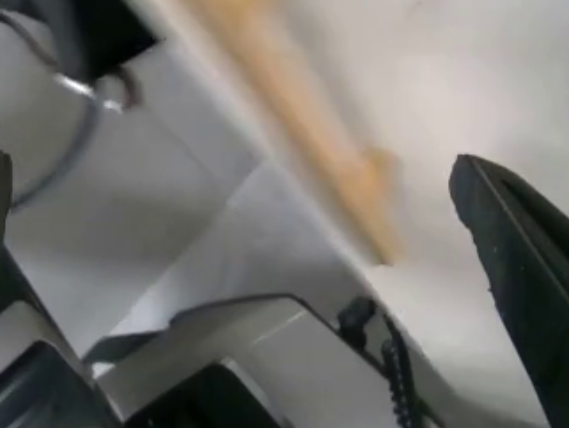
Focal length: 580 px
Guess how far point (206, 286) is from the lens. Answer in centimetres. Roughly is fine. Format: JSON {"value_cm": 91}
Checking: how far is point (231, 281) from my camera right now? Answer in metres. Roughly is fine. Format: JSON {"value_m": 0.90}
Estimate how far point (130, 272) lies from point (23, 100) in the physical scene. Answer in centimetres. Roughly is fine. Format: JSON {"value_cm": 37}
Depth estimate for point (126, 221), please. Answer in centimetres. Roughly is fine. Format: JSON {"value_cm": 88}
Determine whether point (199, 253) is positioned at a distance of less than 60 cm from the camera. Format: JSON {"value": false}
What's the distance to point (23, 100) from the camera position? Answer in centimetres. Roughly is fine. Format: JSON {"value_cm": 67}
